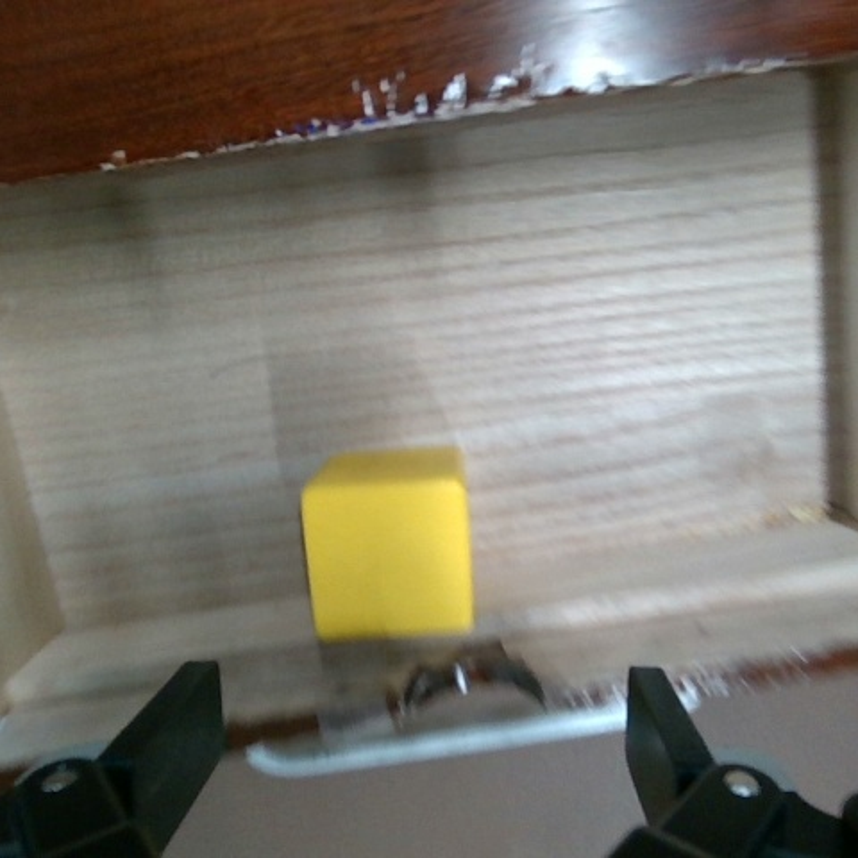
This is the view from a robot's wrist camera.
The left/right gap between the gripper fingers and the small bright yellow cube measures 0.6 inches to the left.
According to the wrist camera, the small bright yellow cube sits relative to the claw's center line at 1.0 inches up.
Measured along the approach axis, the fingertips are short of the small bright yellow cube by 1.8 inches.
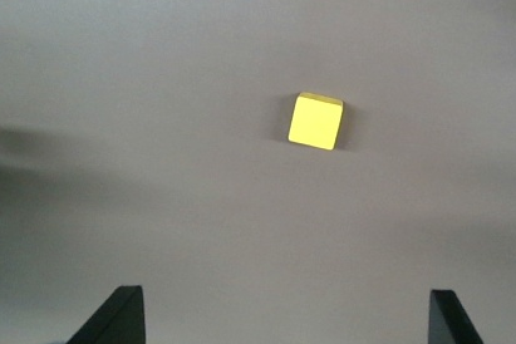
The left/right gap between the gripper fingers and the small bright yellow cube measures 0.4 inches to the right.
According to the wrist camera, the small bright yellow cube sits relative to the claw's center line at 1.2 inches up.
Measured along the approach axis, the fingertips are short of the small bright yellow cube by 14.1 inches.
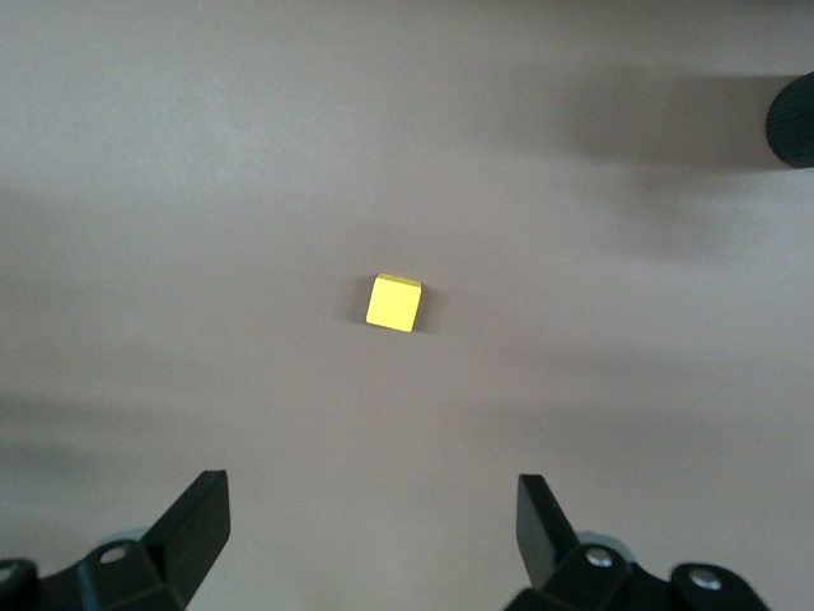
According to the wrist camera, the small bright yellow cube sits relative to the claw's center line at 1.0 inches up.
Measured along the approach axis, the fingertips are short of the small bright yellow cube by 14.2 inches.
